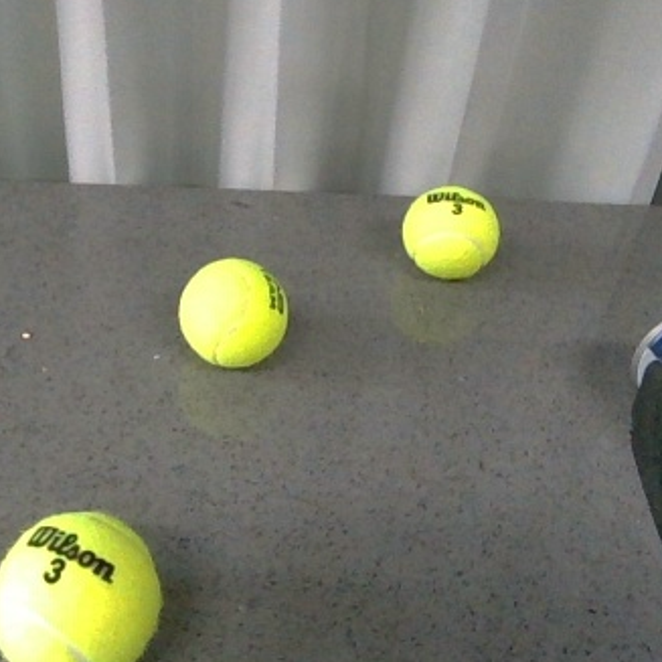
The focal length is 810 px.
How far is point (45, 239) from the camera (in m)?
0.622
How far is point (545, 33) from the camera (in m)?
0.648
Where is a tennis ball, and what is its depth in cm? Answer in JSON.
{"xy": [233, 308], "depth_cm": 47.5}
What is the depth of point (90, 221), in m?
0.650
